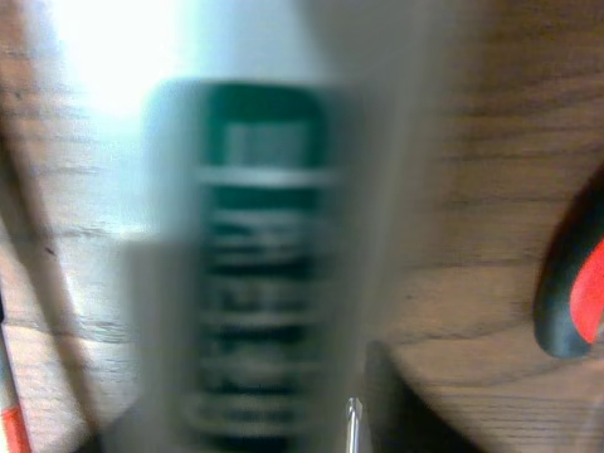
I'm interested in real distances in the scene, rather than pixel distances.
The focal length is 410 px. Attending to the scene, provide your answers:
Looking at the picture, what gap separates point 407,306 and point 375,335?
1.4 cm

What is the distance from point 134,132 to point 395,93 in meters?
0.06

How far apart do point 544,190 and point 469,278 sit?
0.097 ft

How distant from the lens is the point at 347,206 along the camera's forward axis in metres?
0.11

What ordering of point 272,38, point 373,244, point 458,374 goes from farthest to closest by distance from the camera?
point 458,374, point 373,244, point 272,38

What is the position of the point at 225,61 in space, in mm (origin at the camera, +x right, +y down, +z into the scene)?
(-17, -37, 90)

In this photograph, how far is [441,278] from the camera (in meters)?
0.12

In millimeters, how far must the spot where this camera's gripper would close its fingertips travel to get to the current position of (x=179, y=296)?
41

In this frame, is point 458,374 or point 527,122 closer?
point 527,122

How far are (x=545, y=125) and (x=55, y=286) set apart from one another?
138mm

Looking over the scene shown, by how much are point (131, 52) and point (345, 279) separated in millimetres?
79

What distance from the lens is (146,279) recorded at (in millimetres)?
116

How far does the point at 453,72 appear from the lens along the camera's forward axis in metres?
0.09

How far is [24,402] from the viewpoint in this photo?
139 mm

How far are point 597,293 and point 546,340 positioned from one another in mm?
20

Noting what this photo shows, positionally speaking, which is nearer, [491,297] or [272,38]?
[272,38]

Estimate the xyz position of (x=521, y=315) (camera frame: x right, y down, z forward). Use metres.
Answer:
(0.064, 0.026, 0.122)

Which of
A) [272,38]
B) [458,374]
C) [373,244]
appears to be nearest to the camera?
[272,38]

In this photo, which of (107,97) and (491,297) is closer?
(107,97)

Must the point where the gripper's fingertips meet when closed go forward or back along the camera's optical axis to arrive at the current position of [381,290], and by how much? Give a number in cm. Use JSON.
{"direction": "forward", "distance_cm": 2.3}

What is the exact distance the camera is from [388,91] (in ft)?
0.31

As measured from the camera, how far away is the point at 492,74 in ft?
0.31

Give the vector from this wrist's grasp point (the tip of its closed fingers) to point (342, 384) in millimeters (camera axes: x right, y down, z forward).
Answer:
(19, 16, 36)

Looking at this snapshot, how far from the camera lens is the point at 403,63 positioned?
3.62 inches

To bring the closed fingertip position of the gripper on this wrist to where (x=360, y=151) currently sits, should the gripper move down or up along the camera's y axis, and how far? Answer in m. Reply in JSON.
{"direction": "up", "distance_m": 0.053}

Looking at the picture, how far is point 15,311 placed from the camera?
4.77 inches

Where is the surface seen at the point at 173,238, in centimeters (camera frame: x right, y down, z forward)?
(-3.5, 0.3, 11.0)
